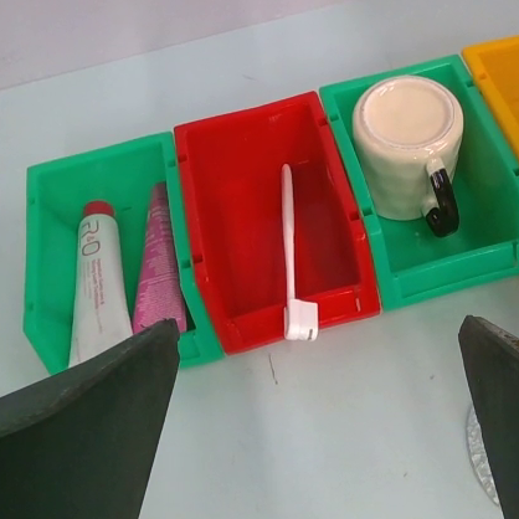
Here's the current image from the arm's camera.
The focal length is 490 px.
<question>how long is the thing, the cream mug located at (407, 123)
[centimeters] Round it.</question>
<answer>12 centimeters</answer>
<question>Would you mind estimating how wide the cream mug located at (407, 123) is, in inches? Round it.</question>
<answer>3 inches</answer>
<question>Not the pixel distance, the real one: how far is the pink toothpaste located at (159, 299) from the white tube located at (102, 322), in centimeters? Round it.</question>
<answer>4 centimeters</answer>
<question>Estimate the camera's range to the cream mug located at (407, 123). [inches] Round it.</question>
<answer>14 inches</answer>
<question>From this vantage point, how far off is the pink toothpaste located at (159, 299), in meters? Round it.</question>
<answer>0.37 meters</answer>
